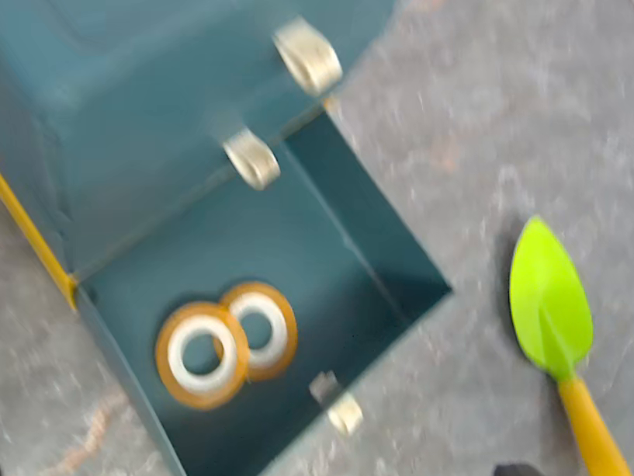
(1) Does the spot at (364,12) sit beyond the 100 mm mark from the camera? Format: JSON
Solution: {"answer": true}
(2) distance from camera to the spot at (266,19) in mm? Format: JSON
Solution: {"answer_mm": 152}
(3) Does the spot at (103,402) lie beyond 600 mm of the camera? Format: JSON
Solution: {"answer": false}
